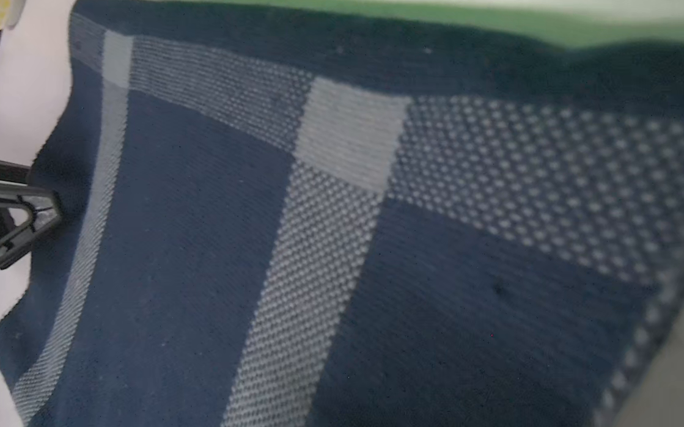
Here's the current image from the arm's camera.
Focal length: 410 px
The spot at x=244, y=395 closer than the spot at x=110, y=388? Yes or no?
Yes.
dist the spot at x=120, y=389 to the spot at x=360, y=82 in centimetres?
15.4 cm.
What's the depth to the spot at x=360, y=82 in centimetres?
11.8 cm.
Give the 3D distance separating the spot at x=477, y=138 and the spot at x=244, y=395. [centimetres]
9.7 cm.
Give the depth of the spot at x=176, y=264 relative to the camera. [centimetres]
15.4 cm.
